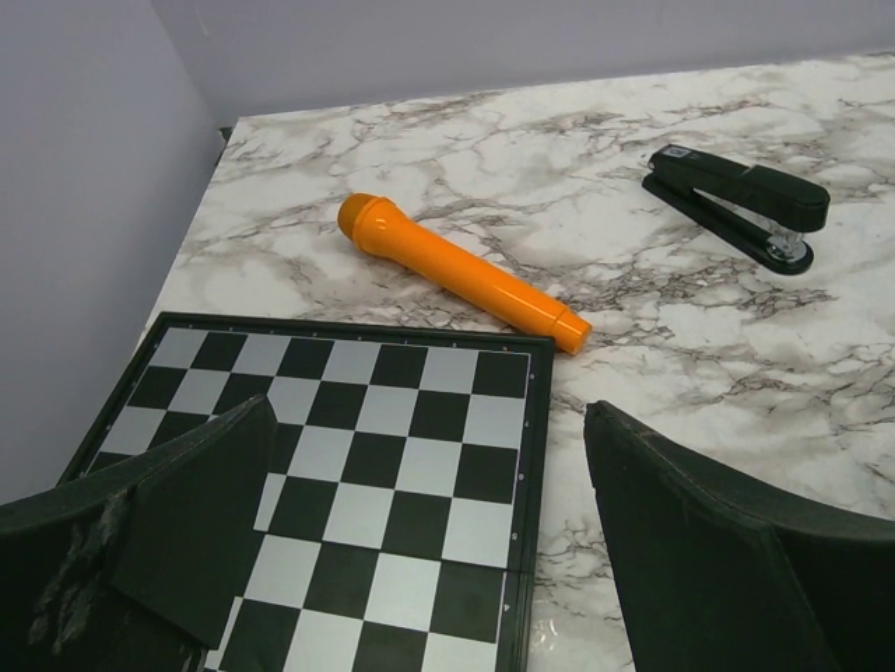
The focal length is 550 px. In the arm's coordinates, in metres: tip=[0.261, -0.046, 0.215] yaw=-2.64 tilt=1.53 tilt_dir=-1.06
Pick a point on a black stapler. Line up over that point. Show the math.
Black stapler: at (688, 178)
Where the gripper would land: (484, 584)
Offset right in the picture ≈ 0.180 m
Offset up in the picture ≈ 0.303 m
Picture right, in the arm's axes = (cos(yaw), sin(yaw)) = (cos(-2.64), sin(-2.64)) = (-0.877, -0.481)
Picture up, in the arm's axes = (-sin(yaw), cos(yaw)) = (0.481, -0.877)
Move = offset right × picture right + offset up × picture up = 0.180 × (-0.877, -0.481) + 0.303 × (0.481, -0.877) = (-0.012, -0.352) m
Goal = tip + move = (0.261, -0.046) + (-0.012, -0.352) = (0.249, -0.398) m
Length of the move = √((-0.012)² + (-0.352)²) = 0.352 m
Lined up before the move (within 0.02 m)? 0.352 ≥ 0.02, so no
